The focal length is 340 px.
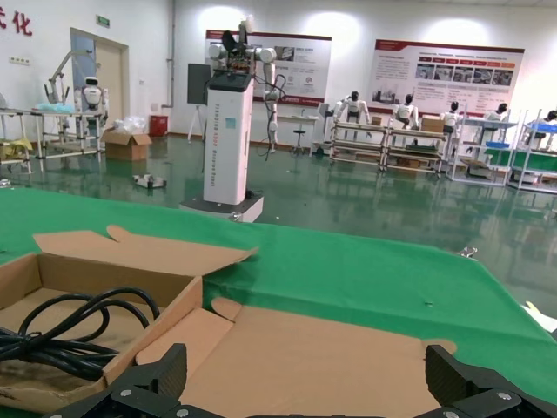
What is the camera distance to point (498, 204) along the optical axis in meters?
4.386

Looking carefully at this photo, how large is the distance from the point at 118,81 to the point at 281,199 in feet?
14.430

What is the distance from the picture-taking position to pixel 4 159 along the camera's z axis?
13.296 ft

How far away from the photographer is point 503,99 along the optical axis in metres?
5.777

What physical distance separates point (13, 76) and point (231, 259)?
590.8 centimetres

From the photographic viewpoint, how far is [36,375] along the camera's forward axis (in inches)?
13.23

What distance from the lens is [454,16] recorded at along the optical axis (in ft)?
18.559

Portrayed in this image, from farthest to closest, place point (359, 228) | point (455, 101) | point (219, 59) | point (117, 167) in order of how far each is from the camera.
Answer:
1. point (455, 101)
2. point (117, 167)
3. point (359, 228)
4. point (219, 59)

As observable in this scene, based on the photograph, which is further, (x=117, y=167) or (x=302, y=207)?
(x=117, y=167)

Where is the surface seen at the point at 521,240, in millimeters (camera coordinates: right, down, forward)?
(2284, 281, 3193)

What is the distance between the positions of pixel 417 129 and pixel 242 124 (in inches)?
167.69

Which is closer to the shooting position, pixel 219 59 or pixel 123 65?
pixel 219 59

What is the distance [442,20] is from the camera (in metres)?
5.712

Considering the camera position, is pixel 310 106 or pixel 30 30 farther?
pixel 310 106

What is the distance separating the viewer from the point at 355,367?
1.214 ft

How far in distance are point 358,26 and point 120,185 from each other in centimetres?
488.7

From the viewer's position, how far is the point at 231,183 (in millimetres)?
2614

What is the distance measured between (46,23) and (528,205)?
23.986ft

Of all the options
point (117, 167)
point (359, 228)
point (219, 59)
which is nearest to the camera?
point (219, 59)

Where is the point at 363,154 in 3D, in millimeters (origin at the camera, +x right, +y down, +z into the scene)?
(1505, -1027, 6194)

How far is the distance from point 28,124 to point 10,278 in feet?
17.521

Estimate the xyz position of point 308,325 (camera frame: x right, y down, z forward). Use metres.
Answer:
(0.037, 0.149, 0.444)

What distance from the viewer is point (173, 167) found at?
4960 millimetres
